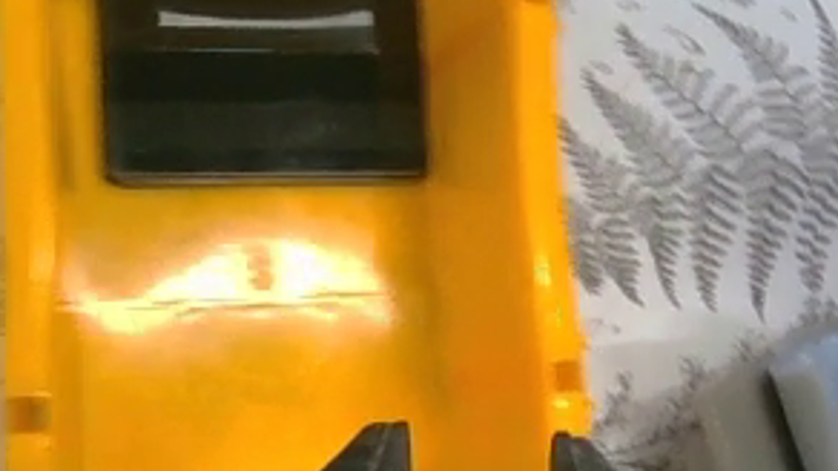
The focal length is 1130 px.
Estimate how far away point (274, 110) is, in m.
0.305
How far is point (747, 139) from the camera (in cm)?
36.2
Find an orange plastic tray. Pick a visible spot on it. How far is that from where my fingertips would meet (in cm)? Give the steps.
Where the fingertips would meet: pixel (475, 460), depth ≈ 14.9 cm
Orange plastic tray: pixel (208, 334), depth ≈ 30.2 cm
Ahead = object depth − fingertip depth = 30.2 − 14.9 = 15.3 cm
Right of the fingertips ≈ -7.4 cm
Down from the fingertips ≈ -1.5 cm
Total distance = √(ahead² + right² + down²) = √(15.3² + (-7.4)² + (-1.5)²) = 17.1 cm
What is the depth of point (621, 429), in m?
0.341
